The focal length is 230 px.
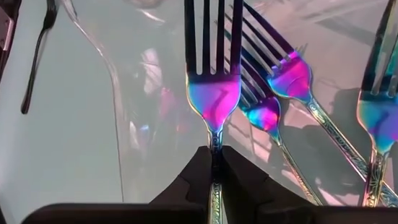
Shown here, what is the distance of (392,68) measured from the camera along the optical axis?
110 mm

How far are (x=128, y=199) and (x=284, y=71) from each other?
0.18m

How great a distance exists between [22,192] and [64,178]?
5.41 inches

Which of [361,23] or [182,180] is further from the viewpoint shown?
[361,23]

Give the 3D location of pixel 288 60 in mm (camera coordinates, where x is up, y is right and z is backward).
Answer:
(29, 50, -131)

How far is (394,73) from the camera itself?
0.11 meters

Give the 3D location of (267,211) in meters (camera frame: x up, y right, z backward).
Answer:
(-0.023, 0.016, -0.054)

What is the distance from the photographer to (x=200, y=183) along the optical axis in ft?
0.23

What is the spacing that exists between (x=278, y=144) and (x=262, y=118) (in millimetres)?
20

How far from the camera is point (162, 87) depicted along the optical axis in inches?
7.79

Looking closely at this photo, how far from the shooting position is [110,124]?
0.24 meters

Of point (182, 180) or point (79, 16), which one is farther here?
point (79, 16)

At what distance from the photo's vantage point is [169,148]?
19.4cm

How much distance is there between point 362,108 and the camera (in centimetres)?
11.4

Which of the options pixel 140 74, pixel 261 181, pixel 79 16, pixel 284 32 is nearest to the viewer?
pixel 261 181

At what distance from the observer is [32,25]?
31.9 centimetres

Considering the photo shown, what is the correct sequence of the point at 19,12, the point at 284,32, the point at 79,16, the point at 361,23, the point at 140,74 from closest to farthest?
1. the point at 361,23
2. the point at 284,32
3. the point at 140,74
4. the point at 79,16
5. the point at 19,12

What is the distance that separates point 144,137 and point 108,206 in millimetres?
180

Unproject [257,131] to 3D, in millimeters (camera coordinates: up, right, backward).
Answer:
(-12, 37, -151)

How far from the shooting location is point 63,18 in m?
0.28

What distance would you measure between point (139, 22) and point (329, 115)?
0.17m

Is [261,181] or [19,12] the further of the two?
[19,12]

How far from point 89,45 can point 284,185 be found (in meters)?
0.24
